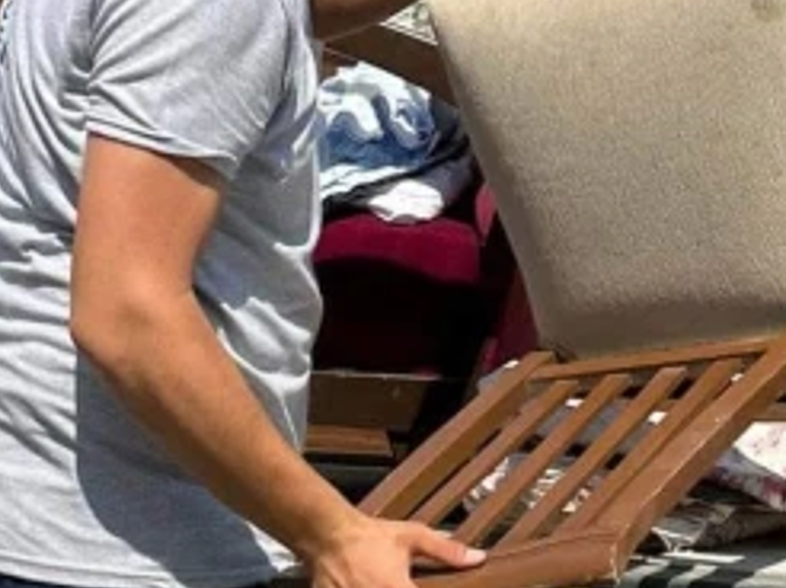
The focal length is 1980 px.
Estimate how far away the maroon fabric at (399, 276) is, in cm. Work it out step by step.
Endpoints: (315, 273), (507, 273)
Physical size: about 27.5 cm
Apparent size = 507 - 315 = 192 px
Distance from the camera = focal length * physical size / apparent size = 1980 * 27.5 / 192 = 283.6 cm
